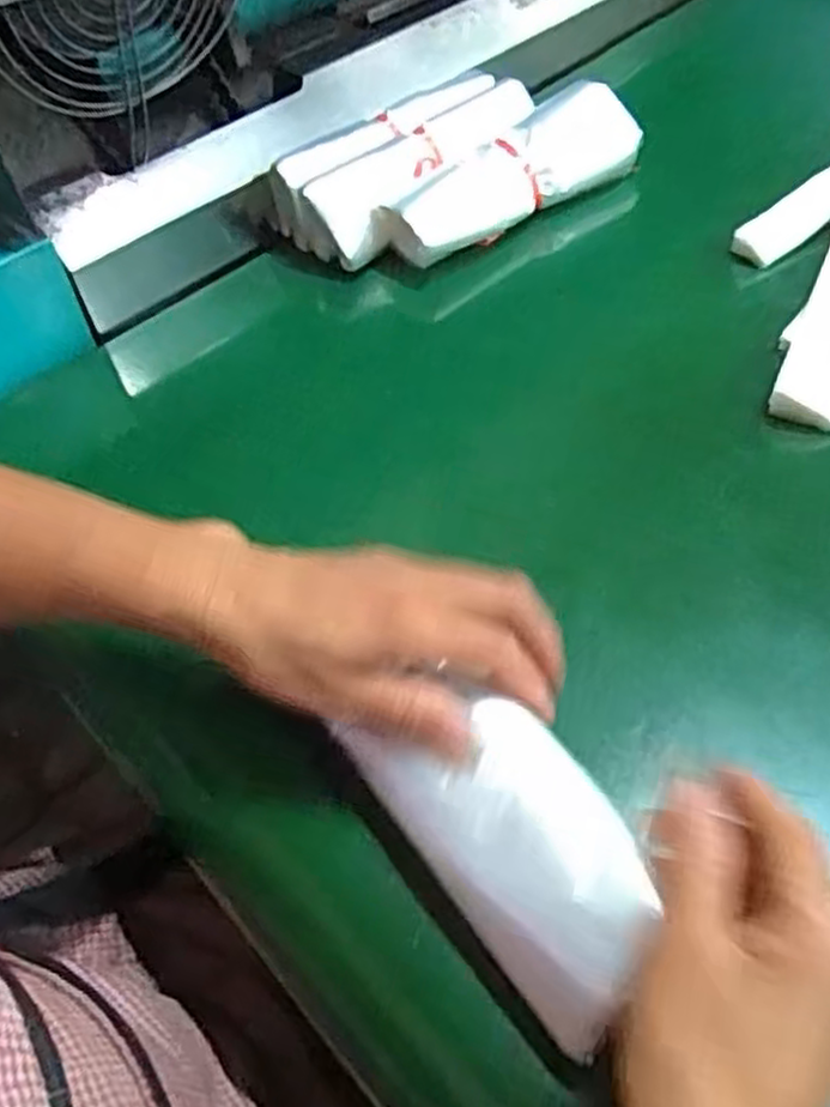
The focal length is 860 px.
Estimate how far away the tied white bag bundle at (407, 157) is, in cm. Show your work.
Endpoints: (277, 227), (534, 107)
True size ≈ 21.4 cm
Size in the image = sqrt((534 - 277)^2 + (227 - 107)^2) = 284 px
Depth = focal length * true size / size in the image = 860 * 21.4 / 284 = 64.8 cm
